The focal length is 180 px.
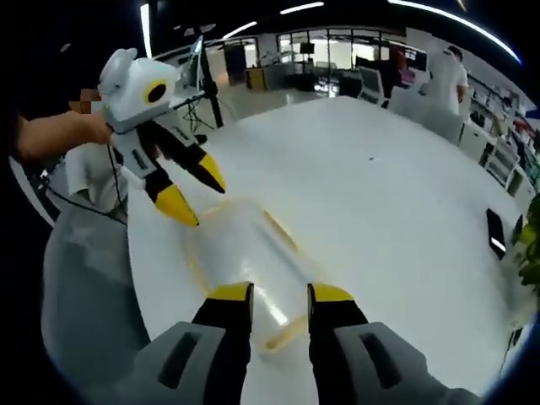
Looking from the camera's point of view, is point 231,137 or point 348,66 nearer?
point 231,137

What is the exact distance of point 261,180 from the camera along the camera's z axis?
371 mm

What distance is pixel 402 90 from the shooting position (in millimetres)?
643

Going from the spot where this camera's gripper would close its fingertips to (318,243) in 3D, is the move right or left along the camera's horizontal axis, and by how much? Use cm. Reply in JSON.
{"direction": "right", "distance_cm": 5.2}

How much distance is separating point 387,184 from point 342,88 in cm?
424.3

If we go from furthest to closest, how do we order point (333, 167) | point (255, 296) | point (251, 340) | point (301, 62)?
1. point (301, 62)
2. point (333, 167)
3. point (255, 296)
4. point (251, 340)

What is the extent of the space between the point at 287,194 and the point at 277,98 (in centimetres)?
401.1

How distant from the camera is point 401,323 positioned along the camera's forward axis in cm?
15.8

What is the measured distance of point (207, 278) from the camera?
0.23 meters

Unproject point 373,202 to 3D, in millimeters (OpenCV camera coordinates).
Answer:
(183, -5, 306)

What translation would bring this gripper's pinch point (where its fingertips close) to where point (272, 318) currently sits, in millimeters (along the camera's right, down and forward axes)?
(-17, 86, 65)

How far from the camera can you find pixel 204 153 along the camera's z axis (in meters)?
0.19

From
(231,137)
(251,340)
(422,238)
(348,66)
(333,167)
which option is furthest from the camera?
(348,66)

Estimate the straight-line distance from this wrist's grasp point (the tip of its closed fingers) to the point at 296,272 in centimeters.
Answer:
11.3

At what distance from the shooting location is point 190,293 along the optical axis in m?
0.22

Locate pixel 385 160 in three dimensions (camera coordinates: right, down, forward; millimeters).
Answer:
(285, -118, 399)

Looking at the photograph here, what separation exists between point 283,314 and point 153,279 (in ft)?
0.72

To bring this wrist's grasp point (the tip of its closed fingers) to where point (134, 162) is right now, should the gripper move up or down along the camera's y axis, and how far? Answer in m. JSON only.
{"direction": "up", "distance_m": 0.096}

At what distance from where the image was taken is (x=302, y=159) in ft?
1.36

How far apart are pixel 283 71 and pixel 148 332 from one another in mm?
5401

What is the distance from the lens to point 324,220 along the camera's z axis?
290mm

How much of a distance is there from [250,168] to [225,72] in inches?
224.59

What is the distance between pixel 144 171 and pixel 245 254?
182mm

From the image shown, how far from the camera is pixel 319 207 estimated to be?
309 millimetres

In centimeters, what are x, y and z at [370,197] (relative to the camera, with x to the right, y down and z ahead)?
(18.3, -1.5, 31.6)

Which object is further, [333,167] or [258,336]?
[333,167]

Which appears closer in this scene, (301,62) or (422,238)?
(422,238)
